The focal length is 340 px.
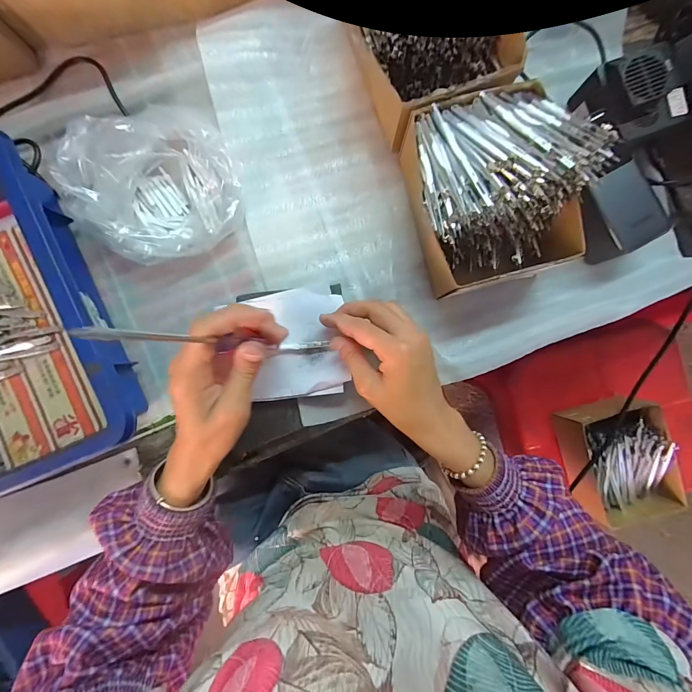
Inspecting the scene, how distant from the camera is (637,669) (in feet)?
0.725

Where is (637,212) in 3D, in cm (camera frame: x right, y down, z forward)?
(26.9, -12.3, 31.1)

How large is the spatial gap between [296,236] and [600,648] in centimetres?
41.2

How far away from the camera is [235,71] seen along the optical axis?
33.3cm

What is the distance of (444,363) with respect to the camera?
0.349 m

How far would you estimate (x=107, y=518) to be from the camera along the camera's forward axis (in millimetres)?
264

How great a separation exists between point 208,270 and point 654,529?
52.44 inches

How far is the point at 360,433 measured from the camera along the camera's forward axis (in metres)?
0.517

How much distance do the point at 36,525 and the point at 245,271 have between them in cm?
34.5

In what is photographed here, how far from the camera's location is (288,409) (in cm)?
34.5

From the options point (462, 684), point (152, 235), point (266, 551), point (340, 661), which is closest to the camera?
point (462, 684)

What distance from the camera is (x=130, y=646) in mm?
265

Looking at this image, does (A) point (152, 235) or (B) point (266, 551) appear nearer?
(A) point (152, 235)

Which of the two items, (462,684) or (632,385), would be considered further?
(632,385)

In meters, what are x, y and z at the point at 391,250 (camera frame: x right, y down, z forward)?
(0.047, -0.100, 0.355)

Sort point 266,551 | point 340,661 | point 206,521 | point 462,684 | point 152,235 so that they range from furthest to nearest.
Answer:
point 266,551
point 152,235
point 206,521
point 340,661
point 462,684

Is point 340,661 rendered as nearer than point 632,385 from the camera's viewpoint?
Yes

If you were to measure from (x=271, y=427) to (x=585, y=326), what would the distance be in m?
0.321

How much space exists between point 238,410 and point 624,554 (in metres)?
0.337

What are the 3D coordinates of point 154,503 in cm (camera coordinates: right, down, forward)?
(-14.6, 11.9, 25.7)

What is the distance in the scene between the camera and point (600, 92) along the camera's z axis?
324mm

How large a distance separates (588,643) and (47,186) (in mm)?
591

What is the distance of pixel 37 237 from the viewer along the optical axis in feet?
0.916
